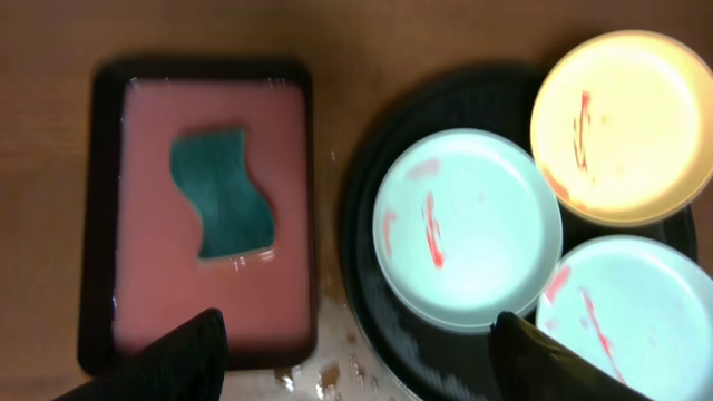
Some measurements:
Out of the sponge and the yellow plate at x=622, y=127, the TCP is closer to the sponge.
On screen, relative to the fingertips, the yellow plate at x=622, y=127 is higher.
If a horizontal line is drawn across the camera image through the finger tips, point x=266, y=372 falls below it.
